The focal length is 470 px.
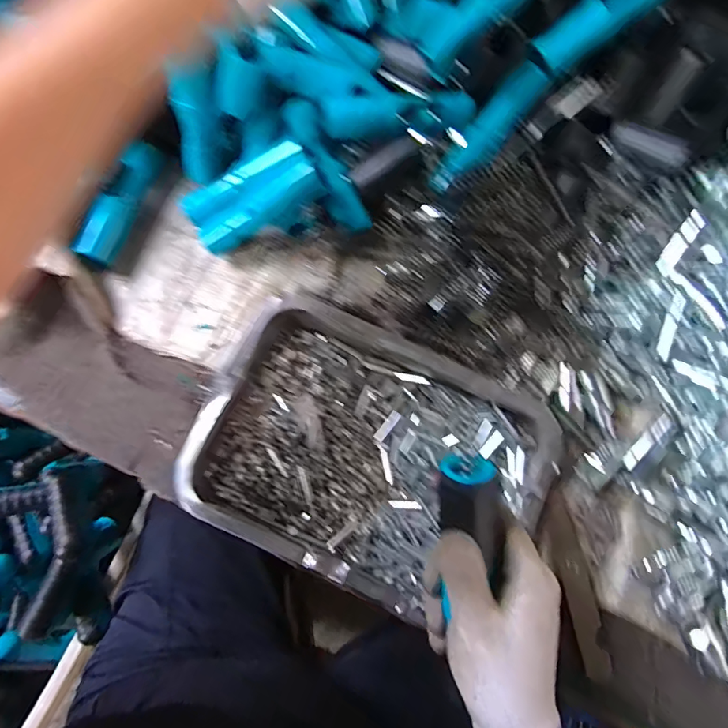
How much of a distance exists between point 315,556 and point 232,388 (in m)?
0.14

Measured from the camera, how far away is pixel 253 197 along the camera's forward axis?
39.5cm

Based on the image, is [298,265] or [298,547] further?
[298,265]

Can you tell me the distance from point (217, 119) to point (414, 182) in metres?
0.18

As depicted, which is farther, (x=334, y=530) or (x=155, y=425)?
(x=155, y=425)

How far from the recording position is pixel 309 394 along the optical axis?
383 millimetres

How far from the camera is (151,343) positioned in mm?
403

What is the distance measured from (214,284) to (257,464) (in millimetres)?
169

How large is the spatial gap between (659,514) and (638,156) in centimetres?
28.3

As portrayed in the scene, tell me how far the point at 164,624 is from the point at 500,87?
0.62m

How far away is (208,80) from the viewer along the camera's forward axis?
37.8 centimetres

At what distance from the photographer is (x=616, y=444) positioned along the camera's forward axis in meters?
0.37

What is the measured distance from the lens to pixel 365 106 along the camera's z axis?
39.4 cm

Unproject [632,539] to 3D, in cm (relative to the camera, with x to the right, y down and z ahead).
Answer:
(20.2, 13.2, 35.3)

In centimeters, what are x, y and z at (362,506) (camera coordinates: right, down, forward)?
(-0.2, 11.0, 36.1)

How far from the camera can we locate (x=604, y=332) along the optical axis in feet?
1.26

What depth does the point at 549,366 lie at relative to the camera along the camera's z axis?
1.258ft

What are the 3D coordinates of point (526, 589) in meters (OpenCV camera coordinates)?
(0.092, 0.128, 0.267)

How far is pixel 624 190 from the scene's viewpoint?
1.281ft

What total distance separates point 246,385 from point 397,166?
0.741 feet
